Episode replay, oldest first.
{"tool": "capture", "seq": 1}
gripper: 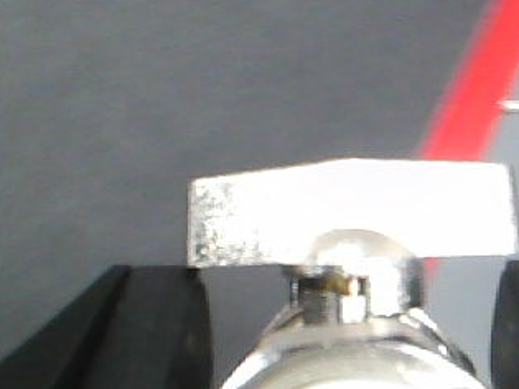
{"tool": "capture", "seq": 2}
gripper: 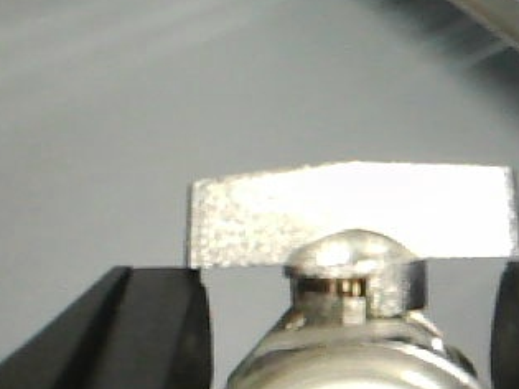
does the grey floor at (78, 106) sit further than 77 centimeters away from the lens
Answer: Yes.
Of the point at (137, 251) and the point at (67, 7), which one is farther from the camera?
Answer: point at (67, 7)
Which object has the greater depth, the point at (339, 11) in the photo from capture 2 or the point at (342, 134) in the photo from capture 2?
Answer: point at (339, 11) in the photo from capture 2
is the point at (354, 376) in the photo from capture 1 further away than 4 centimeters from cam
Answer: Yes.
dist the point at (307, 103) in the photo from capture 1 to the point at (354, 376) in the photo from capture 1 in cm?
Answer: 38.6
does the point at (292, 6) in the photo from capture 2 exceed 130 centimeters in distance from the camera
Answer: Yes.
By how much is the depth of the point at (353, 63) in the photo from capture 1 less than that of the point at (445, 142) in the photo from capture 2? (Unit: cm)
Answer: 116.7
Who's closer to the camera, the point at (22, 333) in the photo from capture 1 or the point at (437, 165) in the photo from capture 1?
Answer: point at (437, 165) in the photo from capture 1
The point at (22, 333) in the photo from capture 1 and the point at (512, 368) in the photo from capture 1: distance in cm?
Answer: 35.9
